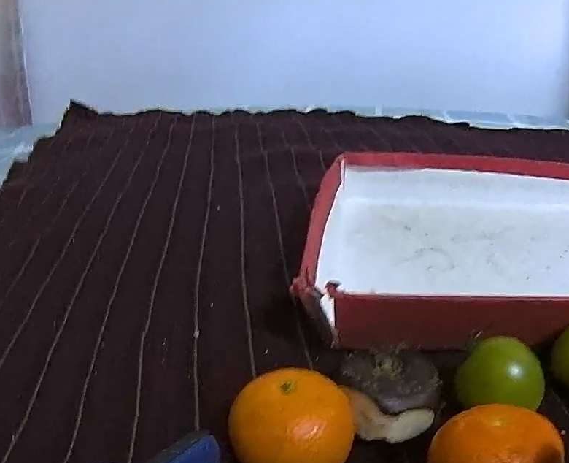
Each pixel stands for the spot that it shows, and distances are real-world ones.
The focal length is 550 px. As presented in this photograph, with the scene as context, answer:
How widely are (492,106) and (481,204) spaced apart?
623 mm

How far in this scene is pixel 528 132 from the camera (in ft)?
1.946

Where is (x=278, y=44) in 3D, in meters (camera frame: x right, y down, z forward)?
(-0.022, -0.347, 0.976)

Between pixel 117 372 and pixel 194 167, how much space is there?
0.290m

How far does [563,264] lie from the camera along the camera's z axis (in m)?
0.299

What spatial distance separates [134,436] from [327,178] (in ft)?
0.684

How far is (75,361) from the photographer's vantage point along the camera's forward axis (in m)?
0.240

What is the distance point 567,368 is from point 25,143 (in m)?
0.680

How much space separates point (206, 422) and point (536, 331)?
0.143 meters

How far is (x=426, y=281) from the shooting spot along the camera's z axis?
0.947 ft

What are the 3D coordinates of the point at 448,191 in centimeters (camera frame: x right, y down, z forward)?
(11.8, -3.0, 38.6)

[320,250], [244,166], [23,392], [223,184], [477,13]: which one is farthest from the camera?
[477,13]

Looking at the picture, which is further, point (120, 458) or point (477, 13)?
point (477, 13)

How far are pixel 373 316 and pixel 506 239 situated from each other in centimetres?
15.7

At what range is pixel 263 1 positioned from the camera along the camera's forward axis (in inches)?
37.39

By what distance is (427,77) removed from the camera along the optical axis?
934 mm

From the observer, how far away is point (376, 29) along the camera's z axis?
923 millimetres

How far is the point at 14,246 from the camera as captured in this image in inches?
14.38

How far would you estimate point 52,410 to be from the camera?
0.680 feet

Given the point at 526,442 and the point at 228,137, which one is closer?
the point at 526,442

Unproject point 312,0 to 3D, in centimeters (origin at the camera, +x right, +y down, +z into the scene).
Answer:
(3.5, -41.8, 92.8)

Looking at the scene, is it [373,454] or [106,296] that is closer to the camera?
[373,454]

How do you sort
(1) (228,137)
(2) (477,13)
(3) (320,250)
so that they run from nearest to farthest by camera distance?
(3) (320,250), (1) (228,137), (2) (477,13)
